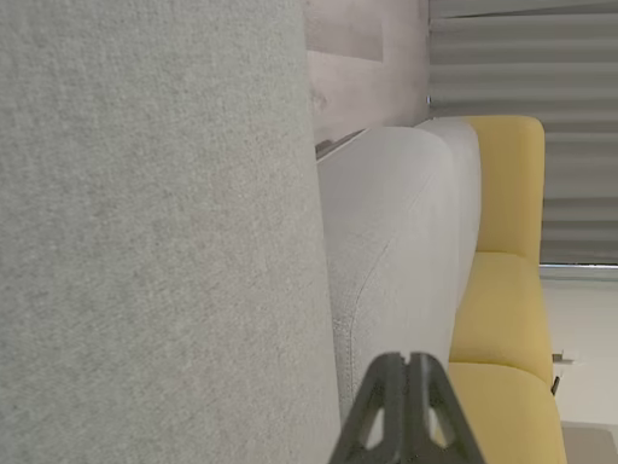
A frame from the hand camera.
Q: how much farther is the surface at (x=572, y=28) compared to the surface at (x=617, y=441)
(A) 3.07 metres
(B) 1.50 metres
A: (B)
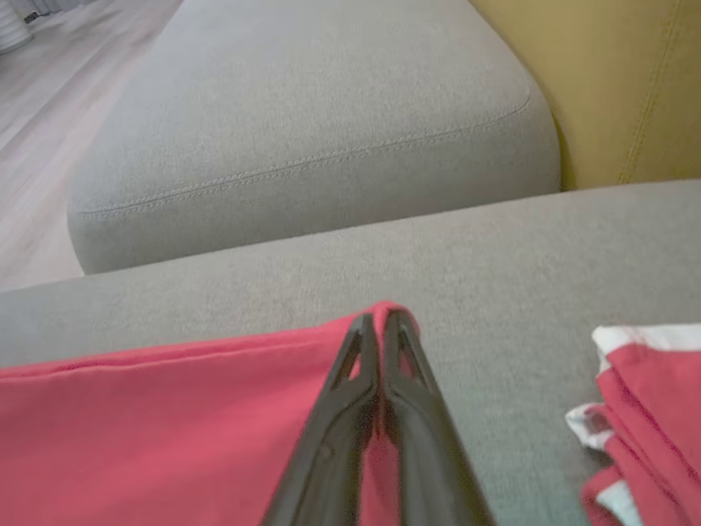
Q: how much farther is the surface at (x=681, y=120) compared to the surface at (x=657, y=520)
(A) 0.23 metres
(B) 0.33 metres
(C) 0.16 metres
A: (A)
